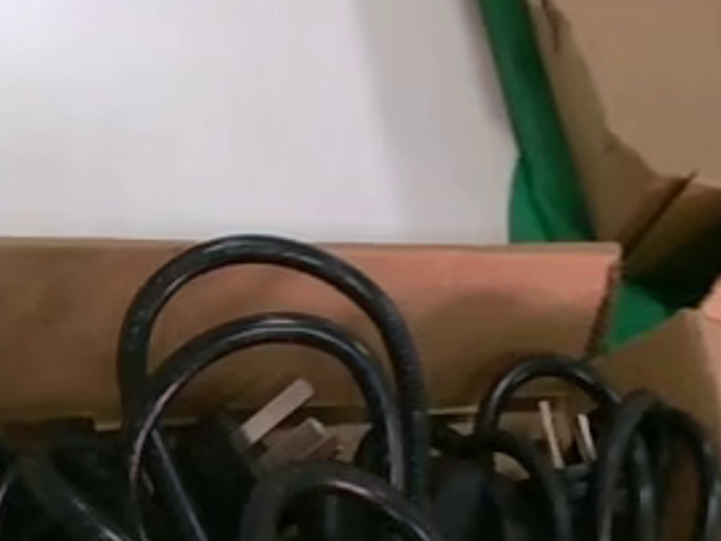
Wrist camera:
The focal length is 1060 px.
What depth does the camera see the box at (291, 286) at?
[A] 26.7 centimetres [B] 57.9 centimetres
A
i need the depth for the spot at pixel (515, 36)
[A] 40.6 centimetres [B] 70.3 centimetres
A
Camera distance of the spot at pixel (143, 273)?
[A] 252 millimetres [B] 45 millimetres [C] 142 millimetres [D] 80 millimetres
A
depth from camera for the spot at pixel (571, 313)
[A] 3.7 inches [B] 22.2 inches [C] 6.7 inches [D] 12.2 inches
D
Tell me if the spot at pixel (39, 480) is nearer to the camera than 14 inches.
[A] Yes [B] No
A
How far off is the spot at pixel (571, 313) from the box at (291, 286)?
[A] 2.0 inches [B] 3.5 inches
B
